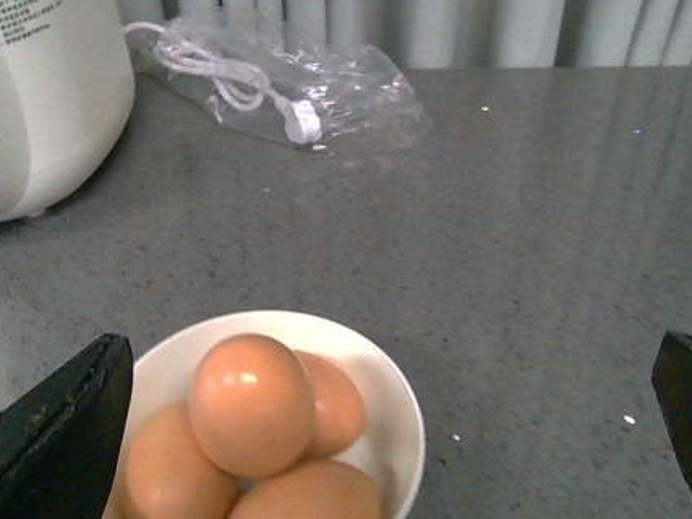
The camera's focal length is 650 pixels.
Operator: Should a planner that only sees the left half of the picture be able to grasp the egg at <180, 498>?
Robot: yes
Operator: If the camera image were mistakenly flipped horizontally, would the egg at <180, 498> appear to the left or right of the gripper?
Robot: right
